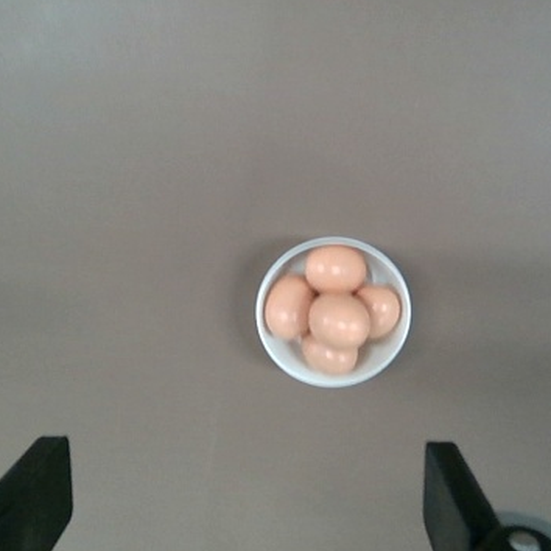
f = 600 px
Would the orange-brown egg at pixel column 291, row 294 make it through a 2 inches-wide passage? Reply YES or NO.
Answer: YES.
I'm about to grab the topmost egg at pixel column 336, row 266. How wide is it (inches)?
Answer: 1.8 inches.
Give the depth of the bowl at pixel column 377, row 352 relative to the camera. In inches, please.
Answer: 19.0 inches.
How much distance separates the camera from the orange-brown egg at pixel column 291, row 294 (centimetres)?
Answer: 45.8 centimetres.
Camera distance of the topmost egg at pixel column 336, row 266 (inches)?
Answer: 17.8 inches.
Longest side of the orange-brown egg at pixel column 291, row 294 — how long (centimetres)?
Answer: 4.9 centimetres.
